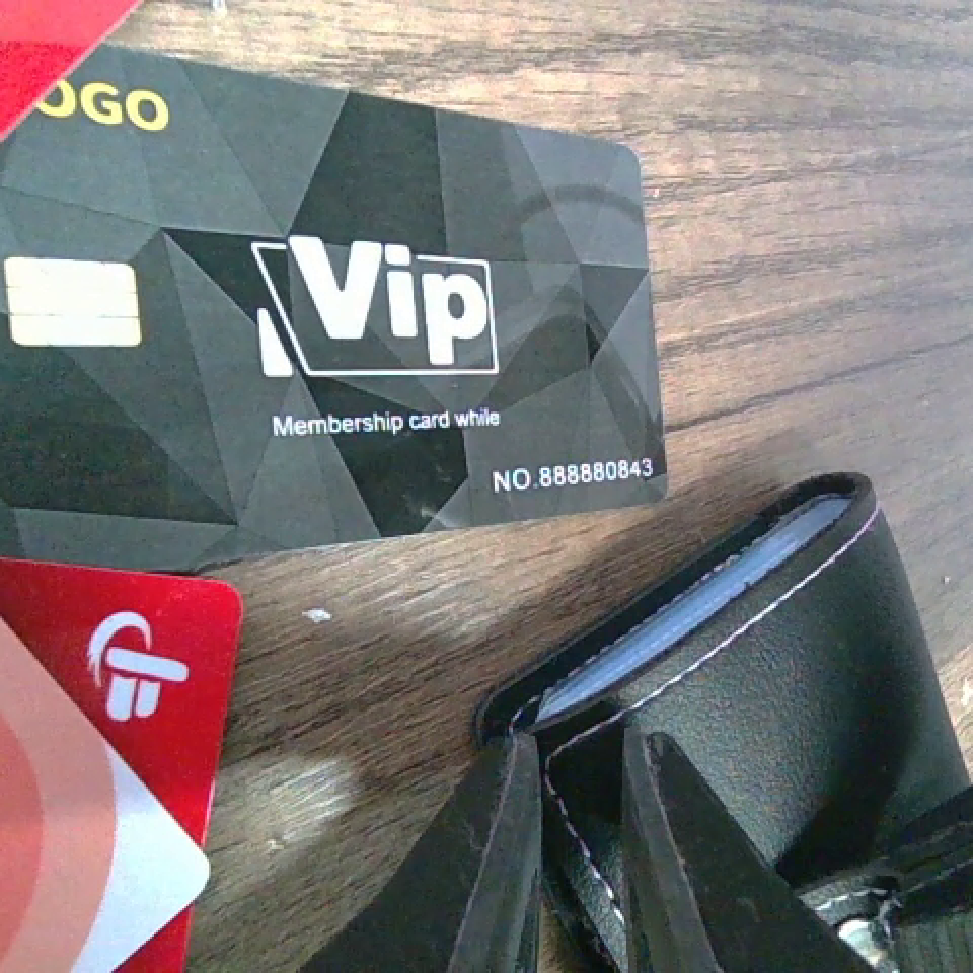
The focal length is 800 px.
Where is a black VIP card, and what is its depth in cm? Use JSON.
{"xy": [264, 315], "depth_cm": 8.8}
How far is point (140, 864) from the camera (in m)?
0.079
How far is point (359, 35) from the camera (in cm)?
9.6
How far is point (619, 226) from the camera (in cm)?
11.7
